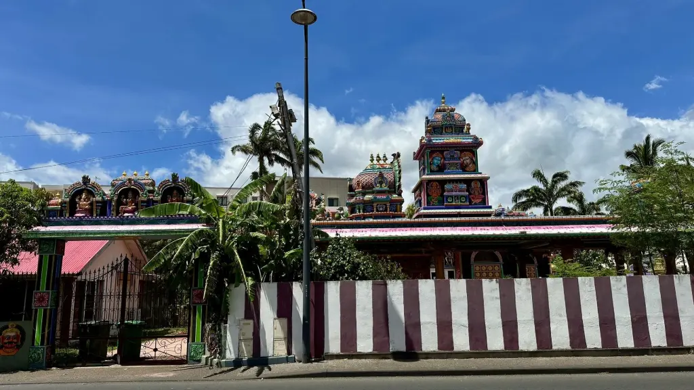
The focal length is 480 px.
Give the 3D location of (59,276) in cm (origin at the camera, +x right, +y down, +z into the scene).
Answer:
(-798, 227, 1343)

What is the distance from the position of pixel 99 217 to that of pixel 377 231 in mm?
10288

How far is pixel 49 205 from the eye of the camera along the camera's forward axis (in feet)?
45.7

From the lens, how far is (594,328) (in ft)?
38.3

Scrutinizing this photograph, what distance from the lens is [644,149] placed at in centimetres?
3803

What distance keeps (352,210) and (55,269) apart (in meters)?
15.8

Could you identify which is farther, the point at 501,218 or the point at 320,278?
the point at 501,218

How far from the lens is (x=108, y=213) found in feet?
47.4

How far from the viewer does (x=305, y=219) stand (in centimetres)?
1162

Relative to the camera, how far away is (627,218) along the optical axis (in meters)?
15.3

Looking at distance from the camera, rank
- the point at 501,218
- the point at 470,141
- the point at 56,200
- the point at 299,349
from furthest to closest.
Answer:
the point at 470,141 > the point at 501,218 > the point at 56,200 > the point at 299,349

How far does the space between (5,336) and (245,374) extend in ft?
22.4

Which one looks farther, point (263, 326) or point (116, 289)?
point (116, 289)

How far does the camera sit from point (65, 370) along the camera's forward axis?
39.8ft

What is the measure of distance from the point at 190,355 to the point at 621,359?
1034cm

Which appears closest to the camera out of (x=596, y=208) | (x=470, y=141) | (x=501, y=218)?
(x=501, y=218)

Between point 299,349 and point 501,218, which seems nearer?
point 299,349

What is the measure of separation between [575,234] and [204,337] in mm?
14760

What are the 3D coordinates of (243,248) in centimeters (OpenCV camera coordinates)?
(-263, 137, 1230)

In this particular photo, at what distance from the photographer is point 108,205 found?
571 inches

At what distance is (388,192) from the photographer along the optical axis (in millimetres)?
25031

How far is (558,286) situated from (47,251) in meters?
13.5

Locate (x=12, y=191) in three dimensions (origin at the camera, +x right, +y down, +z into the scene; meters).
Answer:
(-9.33, -0.09, 13.50)
